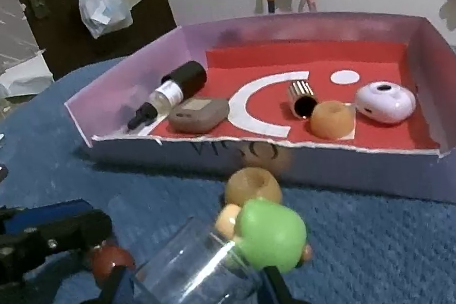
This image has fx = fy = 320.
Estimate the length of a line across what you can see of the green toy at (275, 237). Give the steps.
Real size ≈ 3.6 cm
Edge pixels: (235, 227), (305, 245)
Size in the image = √((305 - 235)² + (245 - 227)²) = 72 px
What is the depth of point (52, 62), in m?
0.95
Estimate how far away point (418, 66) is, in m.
0.26
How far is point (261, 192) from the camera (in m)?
0.19
